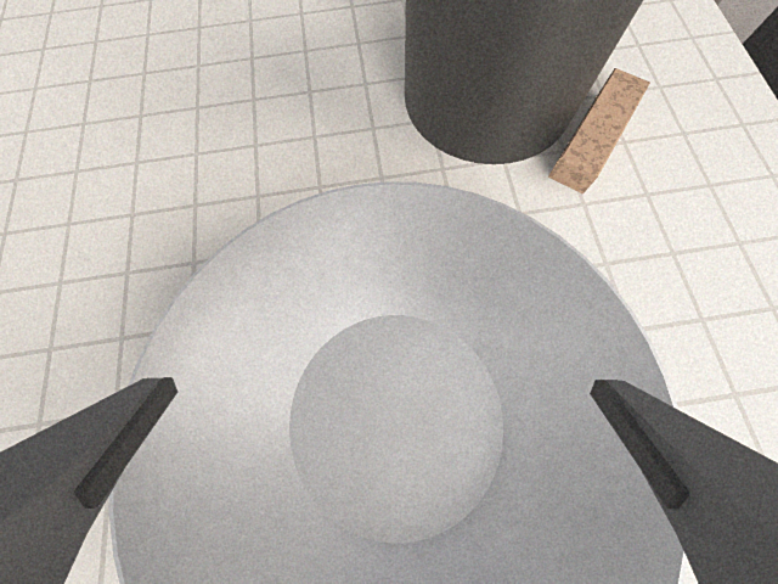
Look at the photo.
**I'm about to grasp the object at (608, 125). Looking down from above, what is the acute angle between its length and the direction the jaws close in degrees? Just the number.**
57

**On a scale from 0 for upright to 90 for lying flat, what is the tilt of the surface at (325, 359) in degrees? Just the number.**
90

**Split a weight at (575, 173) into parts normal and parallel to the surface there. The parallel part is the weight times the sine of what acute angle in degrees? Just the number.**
89

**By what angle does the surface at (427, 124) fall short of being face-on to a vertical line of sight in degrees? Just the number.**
90

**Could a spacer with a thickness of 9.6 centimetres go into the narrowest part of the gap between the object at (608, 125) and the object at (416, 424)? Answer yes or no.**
no

